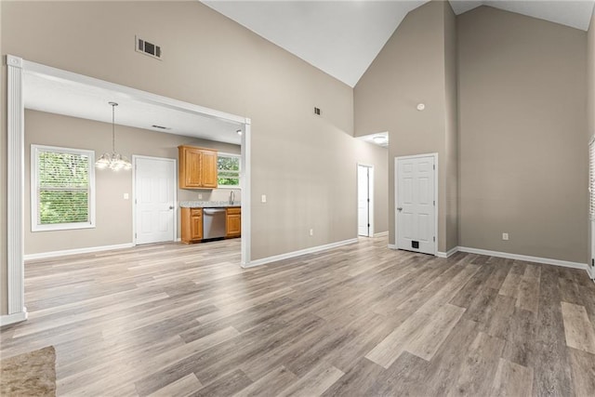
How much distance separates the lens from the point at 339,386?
5.30 ft

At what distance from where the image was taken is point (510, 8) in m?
4.71

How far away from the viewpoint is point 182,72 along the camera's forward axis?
11.5 feet

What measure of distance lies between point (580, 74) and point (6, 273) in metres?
8.02

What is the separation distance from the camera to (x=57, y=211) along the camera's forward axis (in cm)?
523

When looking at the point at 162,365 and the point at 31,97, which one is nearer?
the point at 162,365

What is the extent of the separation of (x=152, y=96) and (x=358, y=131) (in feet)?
15.0

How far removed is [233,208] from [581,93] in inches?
293

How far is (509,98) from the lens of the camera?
483 centimetres

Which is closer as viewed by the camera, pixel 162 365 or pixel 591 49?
pixel 162 365

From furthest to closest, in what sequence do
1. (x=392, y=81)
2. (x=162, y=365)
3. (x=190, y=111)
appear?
1. (x=392, y=81)
2. (x=190, y=111)
3. (x=162, y=365)

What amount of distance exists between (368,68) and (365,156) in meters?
2.12

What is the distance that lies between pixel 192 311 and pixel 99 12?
3420 millimetres

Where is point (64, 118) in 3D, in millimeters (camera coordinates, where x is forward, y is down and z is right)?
(5254, -1638, -4770)

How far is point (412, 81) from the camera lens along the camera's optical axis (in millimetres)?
5328

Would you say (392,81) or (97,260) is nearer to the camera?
(97,260)

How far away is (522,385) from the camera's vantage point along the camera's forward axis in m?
1.62

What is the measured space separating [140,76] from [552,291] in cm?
573

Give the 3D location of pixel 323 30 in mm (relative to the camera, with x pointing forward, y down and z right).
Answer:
(4797, -3147, 496)

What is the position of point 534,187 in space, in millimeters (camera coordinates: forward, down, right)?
(4609, -200, 4252)

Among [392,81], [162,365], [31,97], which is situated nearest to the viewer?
[162,365]

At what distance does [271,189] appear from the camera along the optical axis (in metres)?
4.61

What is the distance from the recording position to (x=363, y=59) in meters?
5.79
